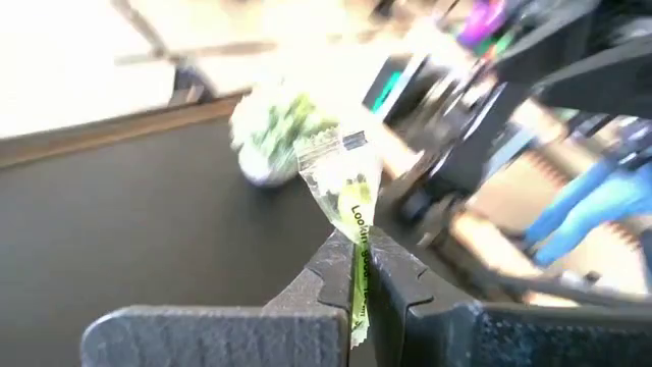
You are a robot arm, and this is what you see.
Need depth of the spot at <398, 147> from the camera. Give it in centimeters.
72.1 cm
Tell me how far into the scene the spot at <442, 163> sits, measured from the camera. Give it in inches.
19.3 in
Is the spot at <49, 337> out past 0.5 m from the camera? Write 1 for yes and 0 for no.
0
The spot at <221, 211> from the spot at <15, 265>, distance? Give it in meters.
0.215 m
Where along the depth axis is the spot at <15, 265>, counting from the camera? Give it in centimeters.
32.6 cm
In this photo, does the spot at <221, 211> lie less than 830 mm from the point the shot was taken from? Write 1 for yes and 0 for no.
1
